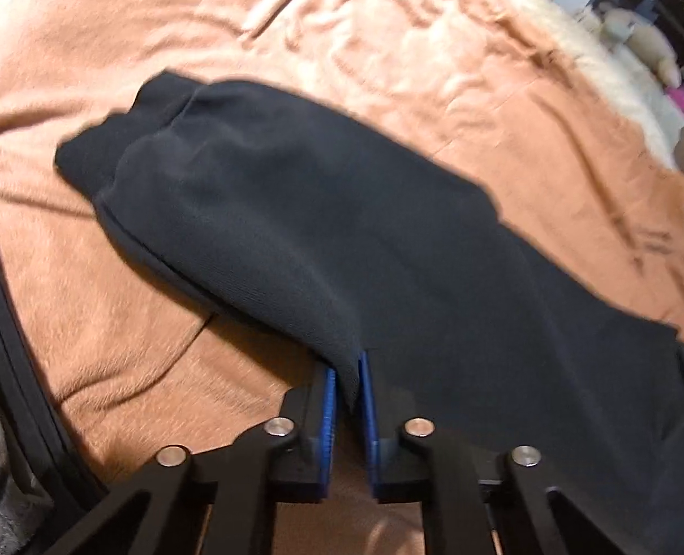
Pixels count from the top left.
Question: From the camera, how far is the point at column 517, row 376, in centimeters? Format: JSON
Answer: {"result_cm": 16.3}

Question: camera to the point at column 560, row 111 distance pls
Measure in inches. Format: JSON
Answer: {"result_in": 13.0}

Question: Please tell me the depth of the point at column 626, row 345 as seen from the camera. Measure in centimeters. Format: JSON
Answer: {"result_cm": 21.5}

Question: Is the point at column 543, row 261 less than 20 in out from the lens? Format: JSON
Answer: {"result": true}

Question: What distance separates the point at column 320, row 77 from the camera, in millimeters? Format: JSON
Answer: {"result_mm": 222}

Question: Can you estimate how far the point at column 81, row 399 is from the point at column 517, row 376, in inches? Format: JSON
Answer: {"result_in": 7.9}

